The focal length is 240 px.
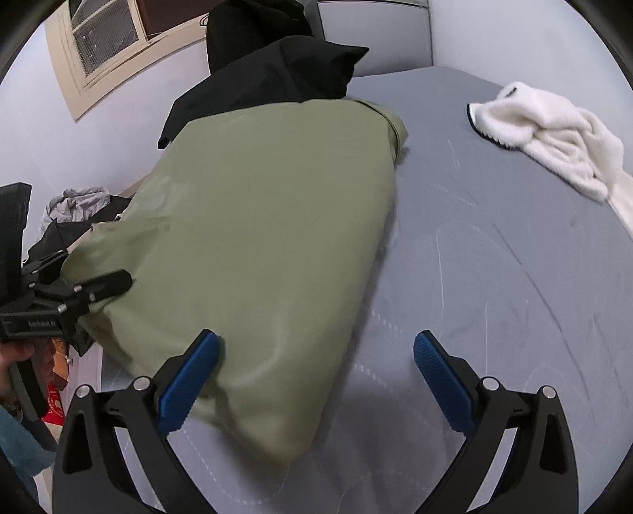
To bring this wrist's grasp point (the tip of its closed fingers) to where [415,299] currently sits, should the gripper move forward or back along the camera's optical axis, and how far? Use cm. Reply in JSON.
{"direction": "forward", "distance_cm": 3.7}

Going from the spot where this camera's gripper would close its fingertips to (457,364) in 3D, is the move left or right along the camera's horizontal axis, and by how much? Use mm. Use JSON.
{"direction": "right", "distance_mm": 55}

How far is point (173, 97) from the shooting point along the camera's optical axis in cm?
97.2

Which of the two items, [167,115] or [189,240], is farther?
[167,115]

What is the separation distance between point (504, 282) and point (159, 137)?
165.5cm

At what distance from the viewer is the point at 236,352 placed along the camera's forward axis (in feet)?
0.358

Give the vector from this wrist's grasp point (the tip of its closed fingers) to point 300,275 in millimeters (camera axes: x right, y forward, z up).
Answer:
(-9, 1, 30)

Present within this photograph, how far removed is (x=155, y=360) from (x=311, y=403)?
9.4cm

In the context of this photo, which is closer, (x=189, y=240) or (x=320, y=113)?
(x=189, y=240)

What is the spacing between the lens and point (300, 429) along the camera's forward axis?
97 millimetres

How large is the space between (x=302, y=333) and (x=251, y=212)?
0.301ft

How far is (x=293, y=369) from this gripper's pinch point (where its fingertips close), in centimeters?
3.0

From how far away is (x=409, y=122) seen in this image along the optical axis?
1.139 ft

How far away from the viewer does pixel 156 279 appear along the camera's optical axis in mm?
147

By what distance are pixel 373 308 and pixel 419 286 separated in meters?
0.040

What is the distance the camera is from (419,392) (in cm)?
12.7

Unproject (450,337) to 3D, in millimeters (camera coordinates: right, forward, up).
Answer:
(94, 144, -51)

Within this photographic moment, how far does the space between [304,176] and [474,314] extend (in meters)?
0.164

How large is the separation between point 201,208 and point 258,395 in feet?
0.470

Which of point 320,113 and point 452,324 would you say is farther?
point 320,113

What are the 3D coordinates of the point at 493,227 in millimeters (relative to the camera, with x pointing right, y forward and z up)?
(178, 194, 36)

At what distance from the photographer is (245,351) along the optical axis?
0.108 metres

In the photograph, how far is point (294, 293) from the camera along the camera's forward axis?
0.123 m

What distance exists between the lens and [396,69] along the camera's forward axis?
75.5 cm

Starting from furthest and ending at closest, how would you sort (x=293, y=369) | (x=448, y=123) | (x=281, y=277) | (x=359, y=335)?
(x=448, y=123)
(x=359, y=335)
(x=281, y=277)
(x=293, y=369)

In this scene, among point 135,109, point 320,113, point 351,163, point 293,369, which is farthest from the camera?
point 135,109

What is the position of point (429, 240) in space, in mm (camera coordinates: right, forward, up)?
(100, 196, 20)
